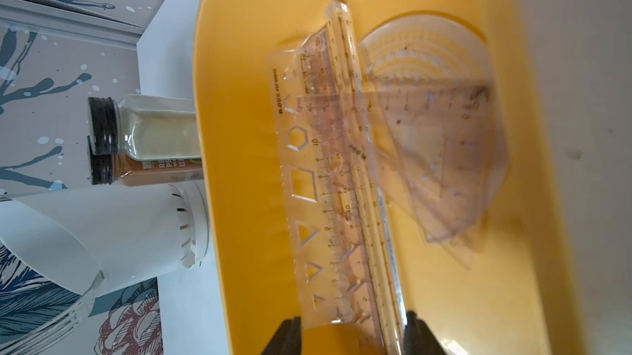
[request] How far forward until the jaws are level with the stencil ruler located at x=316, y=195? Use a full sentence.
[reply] Measured along the approach axis, the fingertips are short of the stencil ruler located at x=316, y=195 by 8.6 cm.
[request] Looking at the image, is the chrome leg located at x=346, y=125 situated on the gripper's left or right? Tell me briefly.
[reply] I can't see the chrome leg here.
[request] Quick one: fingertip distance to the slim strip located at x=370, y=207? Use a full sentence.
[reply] The Euclidean distance from the gripper fingertips to the slim strip located at x=370, y=207 is 7.2 cm.
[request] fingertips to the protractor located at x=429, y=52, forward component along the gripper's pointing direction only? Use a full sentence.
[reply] Along the tool axis, the protractor located at x=429, y=52 sits beyond the tool tip by 7.4 cm.
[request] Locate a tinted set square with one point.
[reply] x=445, y=169
